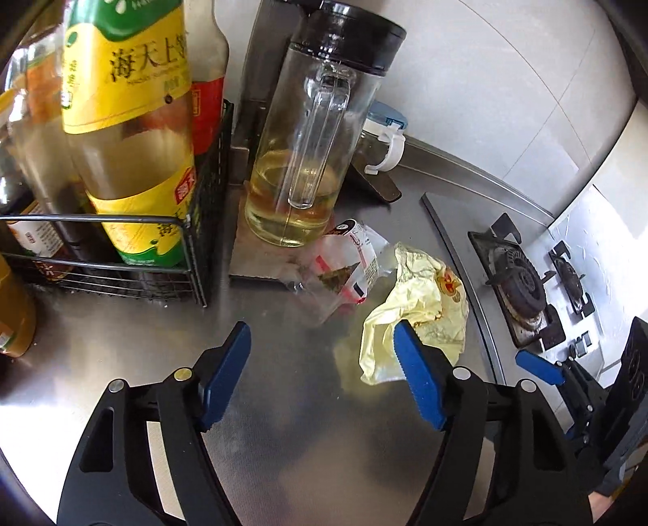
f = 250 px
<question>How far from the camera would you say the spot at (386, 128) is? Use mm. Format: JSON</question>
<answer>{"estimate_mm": 249}</answer>
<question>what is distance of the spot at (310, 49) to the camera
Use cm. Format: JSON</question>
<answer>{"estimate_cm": 9.8}</answer>
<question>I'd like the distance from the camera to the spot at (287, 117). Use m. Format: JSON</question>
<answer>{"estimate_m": 0.135}</answer>
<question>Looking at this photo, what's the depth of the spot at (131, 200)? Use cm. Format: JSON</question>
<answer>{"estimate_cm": 8.6}</answer>
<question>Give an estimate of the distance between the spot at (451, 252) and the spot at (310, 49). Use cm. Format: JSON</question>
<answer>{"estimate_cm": 29.1}</answer>
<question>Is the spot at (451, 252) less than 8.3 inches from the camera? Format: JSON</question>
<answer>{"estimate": false}</answer>
